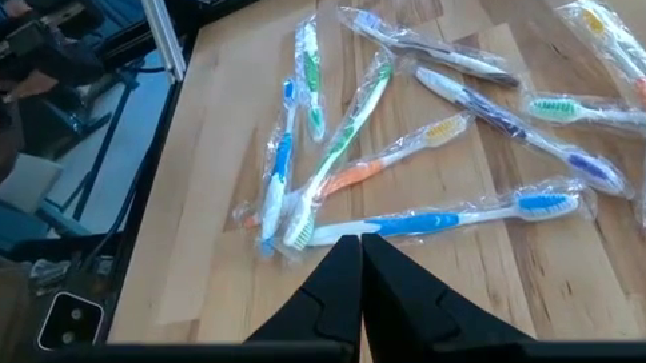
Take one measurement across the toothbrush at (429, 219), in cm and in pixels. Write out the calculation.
True size ~ 16.3 cm
Edge pixels: (314, 233), (579, 201)
Size in pixels = sqrt((579 - 314)**2 + (233 - 201)**2) = 267 px
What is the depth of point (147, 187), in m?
0.437
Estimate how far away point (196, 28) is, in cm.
59.7
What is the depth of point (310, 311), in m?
0.065
